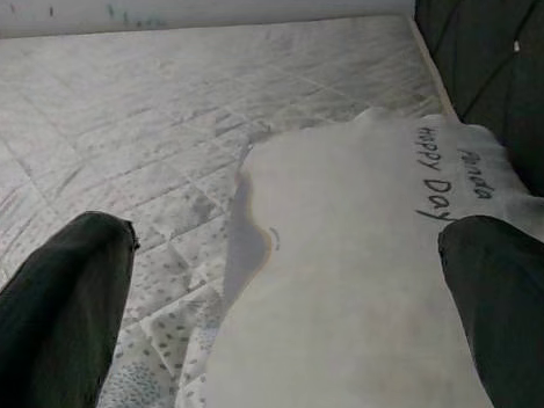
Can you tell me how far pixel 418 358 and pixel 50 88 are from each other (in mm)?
1058

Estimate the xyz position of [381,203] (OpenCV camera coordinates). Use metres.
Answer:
(0.090, 0.000, 0.395)

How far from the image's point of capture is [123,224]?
9.6 centimetres

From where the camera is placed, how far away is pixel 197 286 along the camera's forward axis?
571mm

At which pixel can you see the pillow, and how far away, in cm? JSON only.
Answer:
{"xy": [369, 312], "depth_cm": 31.5}

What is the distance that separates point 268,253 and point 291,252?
2.3 cm

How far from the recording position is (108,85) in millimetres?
1064

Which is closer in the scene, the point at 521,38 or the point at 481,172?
the point at 481,172

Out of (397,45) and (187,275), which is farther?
(397,45)

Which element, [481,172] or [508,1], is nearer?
[481,172]

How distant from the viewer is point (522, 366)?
0.078 metres

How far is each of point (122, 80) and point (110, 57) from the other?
173mm

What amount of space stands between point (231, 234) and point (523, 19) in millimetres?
418

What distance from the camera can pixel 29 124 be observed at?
3.092 feet

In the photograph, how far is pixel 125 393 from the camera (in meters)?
0.467

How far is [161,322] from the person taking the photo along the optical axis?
0.533m

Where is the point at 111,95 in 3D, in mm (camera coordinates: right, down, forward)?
(-350, -236, 1017)

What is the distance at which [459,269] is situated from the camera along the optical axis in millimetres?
98
